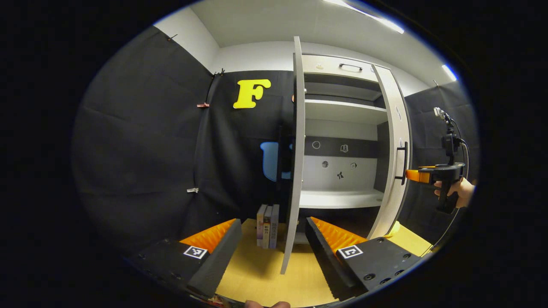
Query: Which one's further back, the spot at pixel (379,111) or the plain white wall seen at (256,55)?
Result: the plain white wall seen at (256,55)
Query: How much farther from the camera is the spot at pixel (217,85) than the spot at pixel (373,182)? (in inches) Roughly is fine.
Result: roughly 12 inches
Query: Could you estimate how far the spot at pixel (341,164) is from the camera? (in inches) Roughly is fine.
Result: roughly 28 inches
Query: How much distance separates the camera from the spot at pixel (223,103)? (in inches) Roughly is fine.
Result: roughly 38 inches
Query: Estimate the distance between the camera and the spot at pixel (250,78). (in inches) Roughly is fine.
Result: roughly 39 inches
